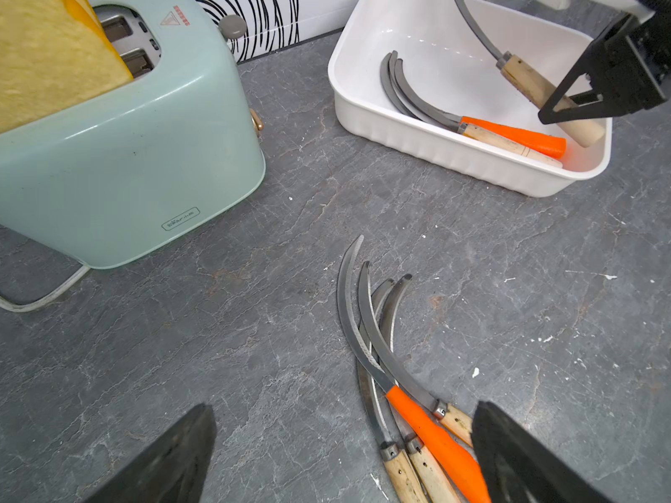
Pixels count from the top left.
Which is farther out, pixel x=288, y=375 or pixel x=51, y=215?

Pixel x=288, y=375

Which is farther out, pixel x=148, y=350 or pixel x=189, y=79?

Pixel x=148, y=350

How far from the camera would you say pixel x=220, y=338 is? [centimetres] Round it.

31cm

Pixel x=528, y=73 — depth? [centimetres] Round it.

31cm

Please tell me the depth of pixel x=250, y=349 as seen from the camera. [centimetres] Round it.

30cm

